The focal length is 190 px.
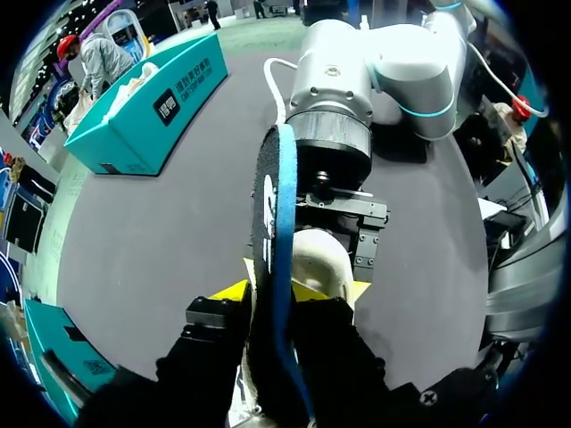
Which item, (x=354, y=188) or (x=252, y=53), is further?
(x=252, y=53)

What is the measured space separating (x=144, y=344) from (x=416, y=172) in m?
0.507

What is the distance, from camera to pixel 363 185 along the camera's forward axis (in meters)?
0.245

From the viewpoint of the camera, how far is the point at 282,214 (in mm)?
77

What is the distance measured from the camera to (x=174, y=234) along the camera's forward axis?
0.240 metres

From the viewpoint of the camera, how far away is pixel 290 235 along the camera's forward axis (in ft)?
0.255

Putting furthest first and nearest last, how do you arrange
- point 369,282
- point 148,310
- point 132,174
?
point 132,174 → point 148,310 → point 369,282

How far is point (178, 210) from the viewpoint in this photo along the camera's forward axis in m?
0.254

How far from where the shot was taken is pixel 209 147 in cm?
29.9

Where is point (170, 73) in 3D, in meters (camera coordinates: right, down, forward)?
(-0.193, -0.252, 0.228)

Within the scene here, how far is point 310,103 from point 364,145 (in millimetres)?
96

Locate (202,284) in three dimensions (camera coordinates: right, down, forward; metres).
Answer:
(-0.095, 0.089, 0.210)

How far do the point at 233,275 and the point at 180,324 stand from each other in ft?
0.338

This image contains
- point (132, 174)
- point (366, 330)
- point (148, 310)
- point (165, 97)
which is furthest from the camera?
point (132, 174)

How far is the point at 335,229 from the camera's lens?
0.737ft

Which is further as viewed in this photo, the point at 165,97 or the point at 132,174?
the point at 132,174

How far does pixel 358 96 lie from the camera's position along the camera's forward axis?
5.66 inches

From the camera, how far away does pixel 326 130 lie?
0.328ft

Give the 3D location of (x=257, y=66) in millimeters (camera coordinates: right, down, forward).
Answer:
(-62, -433, 431)

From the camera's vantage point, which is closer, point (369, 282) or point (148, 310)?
point (369, 282)

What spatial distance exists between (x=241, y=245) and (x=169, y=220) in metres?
0.122

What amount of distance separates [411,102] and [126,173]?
0.509m

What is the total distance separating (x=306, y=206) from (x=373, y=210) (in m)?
0.060
